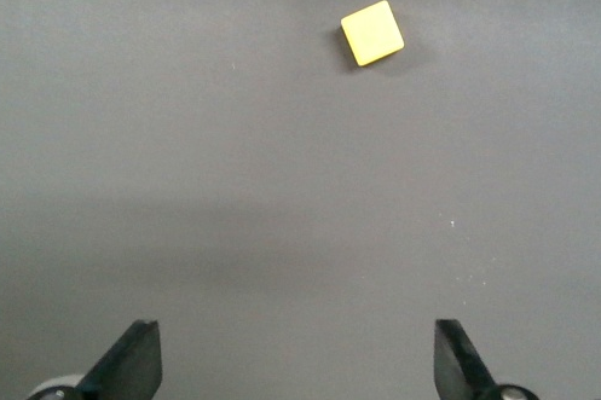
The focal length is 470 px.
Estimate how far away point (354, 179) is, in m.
0.55
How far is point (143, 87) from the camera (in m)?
0.55
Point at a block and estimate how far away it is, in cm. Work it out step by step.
Position in the image: (371, 33)
Edge pixels: (361, 8), (382, 58)
Apparent size = √((382 − 361)² + (58 − 8)²) = 54 px
True size ≈ 5.3 cm
Distance from the camera = focal length × true size ÷ apparent size = 470 × 5.3 ÷ 54 = 46.1 cm
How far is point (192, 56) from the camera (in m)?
0.53
